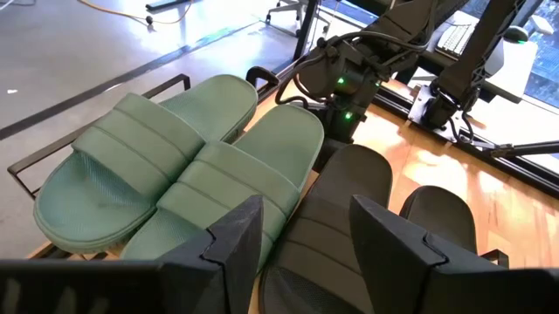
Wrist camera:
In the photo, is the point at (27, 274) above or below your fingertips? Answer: The point at (27, 274) appears below the fingertips in the photo.
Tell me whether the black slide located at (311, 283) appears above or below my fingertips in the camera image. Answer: In the camera image, the black slide located at (311, 283) is below the fingertips.
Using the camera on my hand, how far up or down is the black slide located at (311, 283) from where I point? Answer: I'd say 90 millimetres down.
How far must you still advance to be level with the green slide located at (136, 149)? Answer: Close to 102 millimetres.
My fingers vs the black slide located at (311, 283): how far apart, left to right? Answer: Roughly 10 millimetres right for the black slide located at (311, 283).
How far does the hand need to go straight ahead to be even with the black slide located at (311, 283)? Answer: I'd say 56 millimetres.
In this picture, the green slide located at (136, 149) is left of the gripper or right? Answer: left
